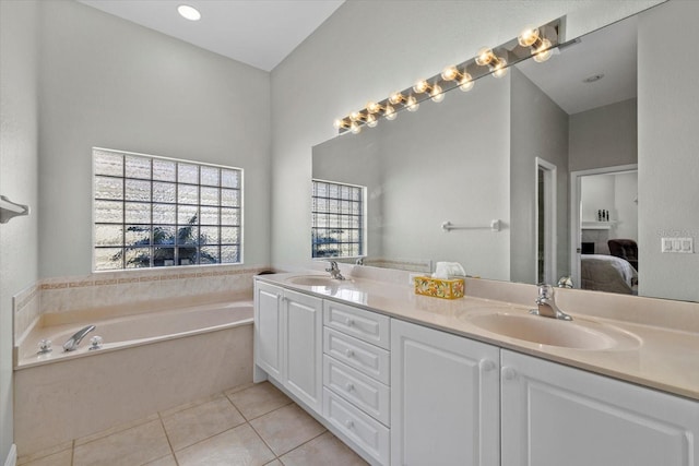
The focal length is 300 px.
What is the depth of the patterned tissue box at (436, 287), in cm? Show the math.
Opposite edges: (413, 285), (465, 289)
Physical size: about 28.5 cm
Size in the image = sqrt((465 - 413)^2 + (289 - 285)^2) = 52 px
Distance = focal length * physical size / size in the image = 300 * 28.5 / 52 = 164.4 cm
